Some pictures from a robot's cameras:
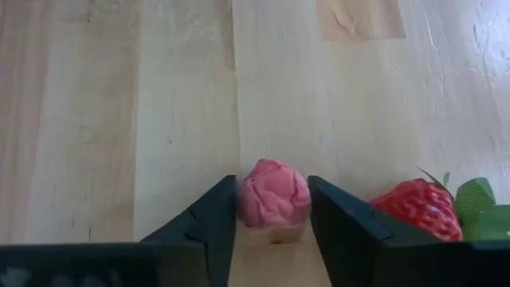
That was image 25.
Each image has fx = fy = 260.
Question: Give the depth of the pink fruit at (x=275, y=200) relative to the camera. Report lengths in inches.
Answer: around 3.5 in

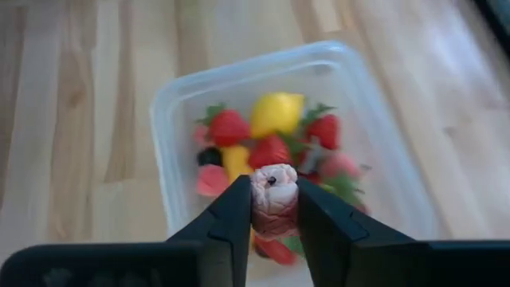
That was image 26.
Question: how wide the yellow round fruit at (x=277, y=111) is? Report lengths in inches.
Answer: around 1.8 in

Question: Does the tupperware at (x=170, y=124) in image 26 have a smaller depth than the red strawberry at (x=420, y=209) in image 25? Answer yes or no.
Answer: no

